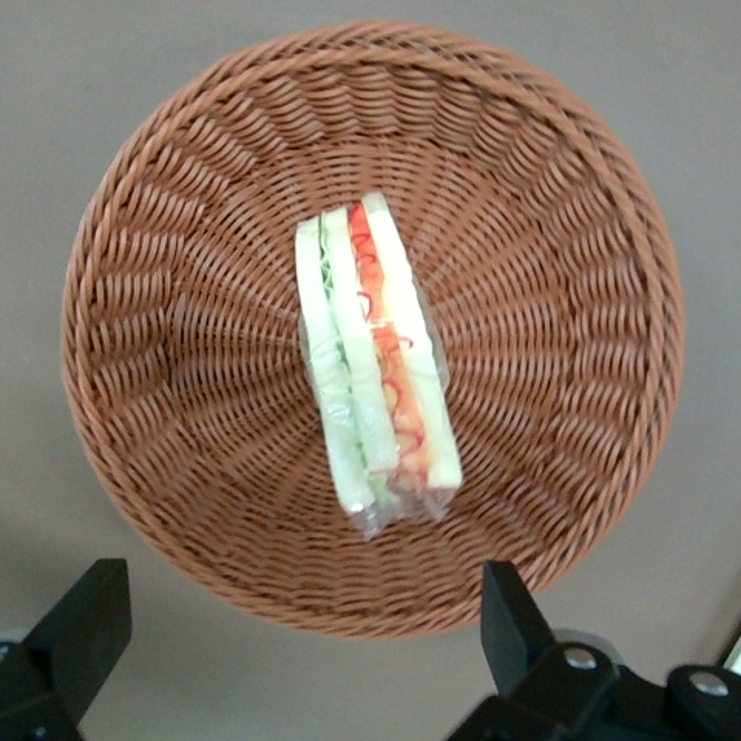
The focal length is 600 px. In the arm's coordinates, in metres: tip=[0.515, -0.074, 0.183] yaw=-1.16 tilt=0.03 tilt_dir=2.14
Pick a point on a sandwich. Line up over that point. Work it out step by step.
Sandwich: pixel (372, 371)
Where the gripper would land: (326, 493)
Gap right in the image ~ 0.017 m
Gap up in the image ~ 0.043 m
Image right, in the arm's axes = (cos(yaw), sin(yaw)) = (cos(-1.16), sin(-1.16)) = (0.399, -0.917)
Image up, in the arm's axes = (-sin(yaw), cos(yaw)) = (0.917, 0.399)
Move = gap right * image right + gap up * image up = 0.017 * (0.399, -0.917) + 0.043 * (0.917, 0.399) = (0.046, 0.002) m
New position = tip + move = (0.515, -0.074) + (0.046, 0.002) = (0.561, -0.072) m
Length of the move = sqrt(0.046**2 + 0.002**2) = 0.046 m
Lined up before the move (within 0.02 m)? 0.046 >= 0.02, so no
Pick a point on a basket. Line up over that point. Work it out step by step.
Basket: pixel (165, 309)
Where the gripper would land: (326, 493)
Gap right in the image ~ -0.094 m
Gap up in the image ~ 0.063 m
Image right, in the arm's axes = (cos(yaw), sin(yaw)) = (cos(-1.16), sin(-1.16)) = (0.399, -0.917)
Image up, in the arm's axes = (-sin(yaw), cos(yaw)) = (0.917, 0.399)
Move = gap right * image right + gap up * image up = -0.094 * (0.399, -0.917) + 0.063 * (0.917, 0.399) = (0.020, 0.111) m
New position = tip + move = (0.515, -0.074) + (0.020, 0.111) = (0.535, 0.037) m
Length of the move = sqrt(0.020**2 + 0.111**2) = 0.113 m
Lined up before the move (within 0.02 m)? 0.113 >= 0.02, so no
